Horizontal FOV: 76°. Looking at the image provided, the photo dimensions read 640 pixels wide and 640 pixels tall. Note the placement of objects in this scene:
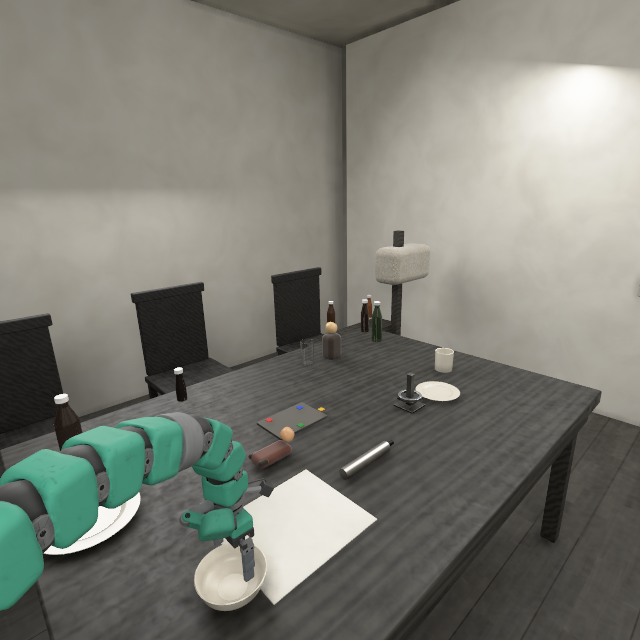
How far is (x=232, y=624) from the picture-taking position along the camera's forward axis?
793 millimetres

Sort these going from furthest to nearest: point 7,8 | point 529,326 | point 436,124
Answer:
point 436,124 → point 529,326 → point 7,8

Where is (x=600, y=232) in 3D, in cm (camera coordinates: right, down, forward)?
(187.2, -58.4, 270.0)

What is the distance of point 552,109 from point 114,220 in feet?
10.442

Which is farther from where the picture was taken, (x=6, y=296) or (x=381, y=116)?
(x=381, y=116)

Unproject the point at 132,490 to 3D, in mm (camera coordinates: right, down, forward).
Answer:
(-239, 218, 516)

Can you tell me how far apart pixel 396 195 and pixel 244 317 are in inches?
73.14

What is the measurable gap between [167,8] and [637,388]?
4256mm

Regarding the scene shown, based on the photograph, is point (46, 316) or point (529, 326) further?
point (529, 326)

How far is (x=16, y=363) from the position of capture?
1940 millimetres

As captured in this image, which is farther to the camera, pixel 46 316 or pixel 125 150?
pixel 125 150

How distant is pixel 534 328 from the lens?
314.6 cm

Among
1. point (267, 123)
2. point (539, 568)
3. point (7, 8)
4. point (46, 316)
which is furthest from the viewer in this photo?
point (267, 123)

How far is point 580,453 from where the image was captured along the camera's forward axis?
2.510 meters

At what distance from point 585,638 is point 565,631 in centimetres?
6.3

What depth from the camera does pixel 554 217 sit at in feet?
9.453

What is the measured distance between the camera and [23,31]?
8.010 ft

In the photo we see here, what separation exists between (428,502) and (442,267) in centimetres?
281.8

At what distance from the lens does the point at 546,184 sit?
9.429 ft

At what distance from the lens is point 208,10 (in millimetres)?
3144

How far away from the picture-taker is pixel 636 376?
2724 mm

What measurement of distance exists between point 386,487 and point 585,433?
2247mm

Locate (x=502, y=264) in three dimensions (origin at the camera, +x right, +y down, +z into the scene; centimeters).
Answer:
(145.3, -44.2, 322.2)
